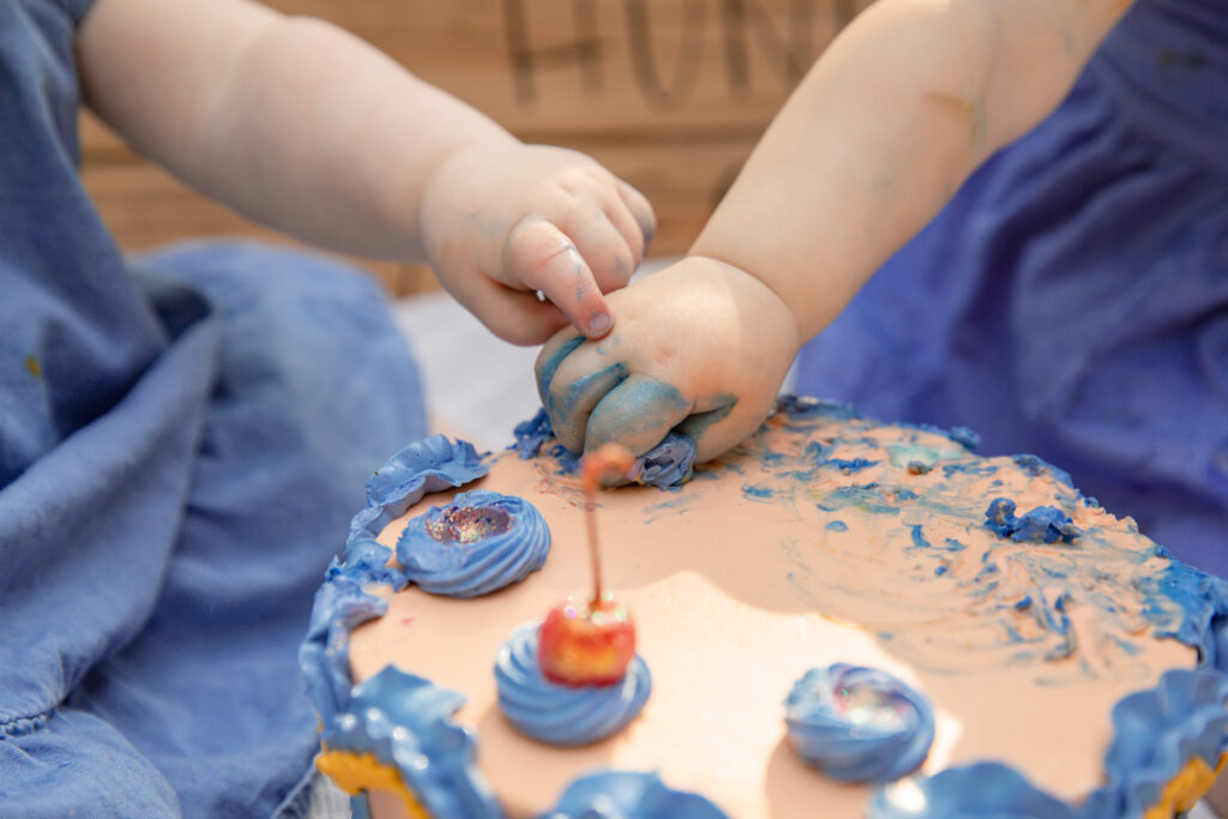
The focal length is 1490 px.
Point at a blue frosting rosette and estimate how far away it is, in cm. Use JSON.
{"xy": [564, 700], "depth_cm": 31.3}
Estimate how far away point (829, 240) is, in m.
0.42
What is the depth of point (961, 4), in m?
0.44
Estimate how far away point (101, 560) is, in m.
0.46
